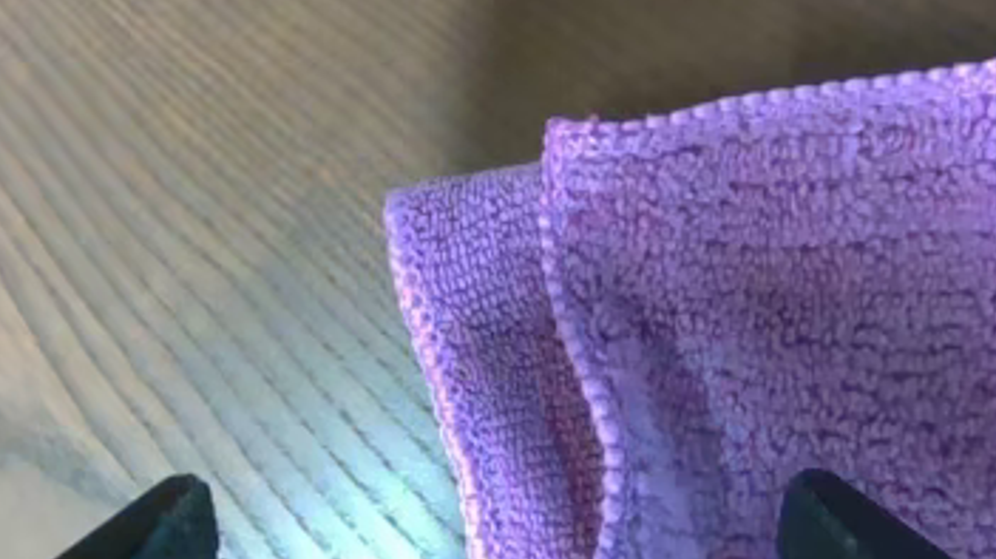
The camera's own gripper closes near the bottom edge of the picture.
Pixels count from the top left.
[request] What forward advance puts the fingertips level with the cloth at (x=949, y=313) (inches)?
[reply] 1.1 inches
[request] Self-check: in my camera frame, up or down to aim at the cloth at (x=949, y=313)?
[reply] up
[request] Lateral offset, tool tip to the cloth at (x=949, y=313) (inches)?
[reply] 2.3 inches right
